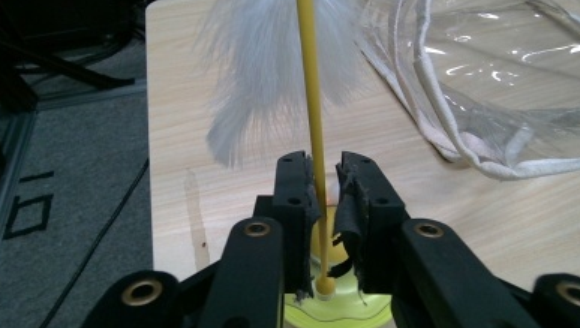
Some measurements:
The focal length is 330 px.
Does the point at <556, 177> lie farther from the camera than the point at <570, 23>? True or false?
=> False.
From the camera, how far is the point at <465, 114>? Reply in plain English.
=> The picture puts the point at <465, 114> at a depth of 11.1 inches.
Which of the point at <222, 282> and the point at <552, 32> is at the greater distance from the camera? Reply in plain English.
=> Comparing the point at <222, 282> with the point at <552, 32>, the object at greater depth is the point at <552, 32>.
